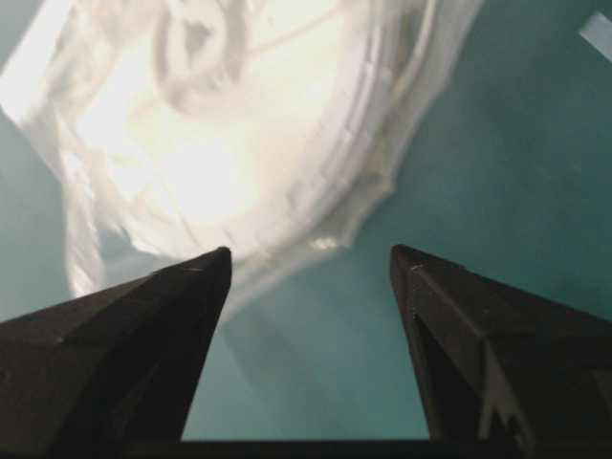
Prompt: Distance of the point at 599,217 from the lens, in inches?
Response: 6.5 inches

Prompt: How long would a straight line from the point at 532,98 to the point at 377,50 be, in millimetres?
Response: 53 millimetres

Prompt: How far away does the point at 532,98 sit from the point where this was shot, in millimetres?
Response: 175 millimetres

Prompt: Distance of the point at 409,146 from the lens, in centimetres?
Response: 19.9 centimetres

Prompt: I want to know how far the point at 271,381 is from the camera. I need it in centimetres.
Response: 24.4 centimetres

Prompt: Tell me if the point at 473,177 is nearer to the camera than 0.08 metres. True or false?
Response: false

